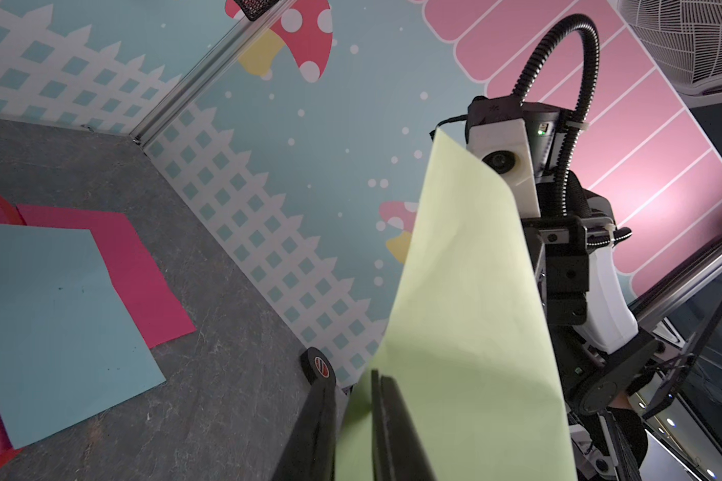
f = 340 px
Q: Estimate the left/right move needed to align the gripper with the light blue sheet near x=65, y=356. Report lengths in inches. Round it.
A: 11 to the left
Q: how far sideways is the magenta sheet near x=161, y=318 from the tool tip
Report lengths in inches. Round it.
A: 10 to the left
Q: How far away along the pointing direction is the light blue sheet near x=65, y=356 from the gripper fingertips? Report lengths in inches. Round it.
A: 7
Q: How much more forward travel do the fingers need to be level with the magenta sheet near x=161, y=318? Report lengths in inches. Round it.
A: 11
